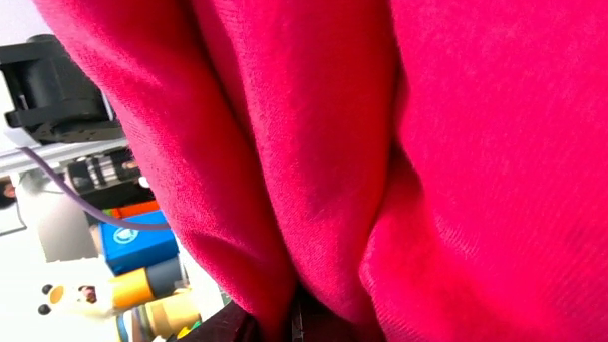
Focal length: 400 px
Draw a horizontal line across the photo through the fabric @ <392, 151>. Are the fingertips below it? yes
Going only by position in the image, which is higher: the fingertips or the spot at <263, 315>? the fingertips
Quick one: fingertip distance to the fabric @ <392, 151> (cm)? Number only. 8.3
